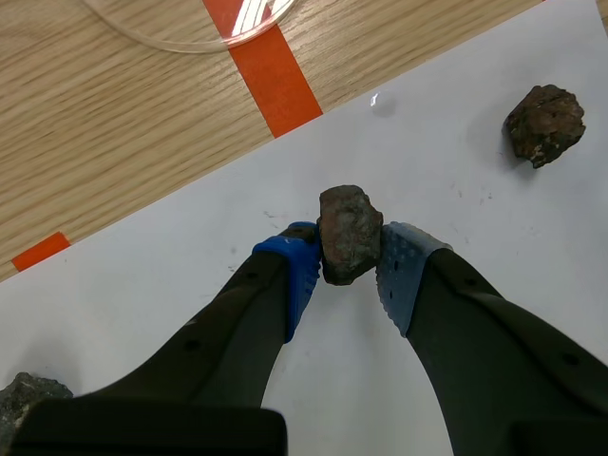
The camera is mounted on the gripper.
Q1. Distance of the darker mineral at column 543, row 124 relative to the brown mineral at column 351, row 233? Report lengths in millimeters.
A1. 75 mm

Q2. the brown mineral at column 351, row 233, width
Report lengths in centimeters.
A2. 2.1 cm

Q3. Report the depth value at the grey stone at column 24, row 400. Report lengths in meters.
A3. 0.120 m

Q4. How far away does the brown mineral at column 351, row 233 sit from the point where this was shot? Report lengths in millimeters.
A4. 124 mm

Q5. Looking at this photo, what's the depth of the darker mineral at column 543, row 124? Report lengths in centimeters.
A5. 12.5 cm

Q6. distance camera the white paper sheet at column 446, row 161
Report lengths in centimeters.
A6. 13.9 cm

